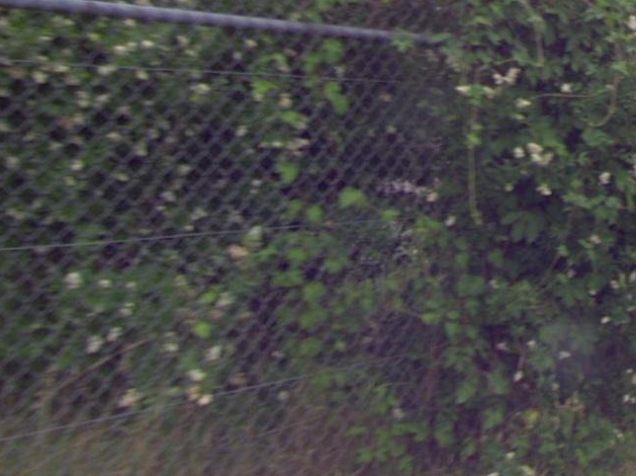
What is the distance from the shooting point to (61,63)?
368cm

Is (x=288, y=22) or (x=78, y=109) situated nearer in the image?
(x=288, y=22)

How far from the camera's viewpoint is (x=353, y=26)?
3.80 meters

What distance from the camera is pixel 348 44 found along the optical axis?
3.89 m

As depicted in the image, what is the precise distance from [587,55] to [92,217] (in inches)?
80.4

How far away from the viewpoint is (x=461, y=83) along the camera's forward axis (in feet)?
11.6

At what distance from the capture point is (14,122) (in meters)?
3.88

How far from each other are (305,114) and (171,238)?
819 millimetres

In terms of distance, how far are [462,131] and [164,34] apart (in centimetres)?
111

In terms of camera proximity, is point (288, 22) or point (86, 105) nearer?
point (288, 22)

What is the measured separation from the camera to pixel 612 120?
3.69m

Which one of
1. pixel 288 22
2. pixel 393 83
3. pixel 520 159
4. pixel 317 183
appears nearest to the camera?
pixel 288 22

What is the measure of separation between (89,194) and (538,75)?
1.79 m

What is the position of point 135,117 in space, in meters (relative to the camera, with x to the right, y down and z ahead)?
(-0.64, -0.42, 3.61)

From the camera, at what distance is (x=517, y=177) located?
12.1ft

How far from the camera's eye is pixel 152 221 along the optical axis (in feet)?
13.3

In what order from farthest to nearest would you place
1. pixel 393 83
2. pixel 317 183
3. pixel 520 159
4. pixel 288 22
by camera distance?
1. pixel 317 183
2. pixel 393 83
3. pixel 520 159
4. pixel 288 22

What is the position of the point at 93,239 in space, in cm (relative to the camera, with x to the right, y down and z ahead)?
(-86, -1, 409)

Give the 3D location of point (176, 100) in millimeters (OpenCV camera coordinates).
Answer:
(-507, -493, 3702)

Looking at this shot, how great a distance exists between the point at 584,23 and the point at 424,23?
679 millimetres

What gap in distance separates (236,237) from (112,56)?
0.77m

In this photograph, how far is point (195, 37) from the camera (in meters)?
3.55
